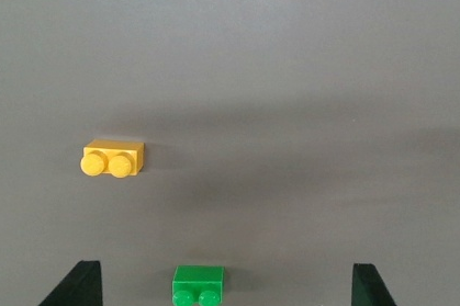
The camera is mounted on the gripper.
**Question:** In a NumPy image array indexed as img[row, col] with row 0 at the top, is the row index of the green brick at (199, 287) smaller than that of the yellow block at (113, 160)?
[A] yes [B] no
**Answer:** B

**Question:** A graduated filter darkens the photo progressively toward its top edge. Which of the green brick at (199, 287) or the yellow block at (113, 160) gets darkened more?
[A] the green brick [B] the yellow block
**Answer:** B

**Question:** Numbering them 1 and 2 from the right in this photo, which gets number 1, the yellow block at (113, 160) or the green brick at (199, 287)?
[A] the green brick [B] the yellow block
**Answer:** A

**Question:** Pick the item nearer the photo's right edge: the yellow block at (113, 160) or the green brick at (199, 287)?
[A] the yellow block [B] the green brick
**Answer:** B

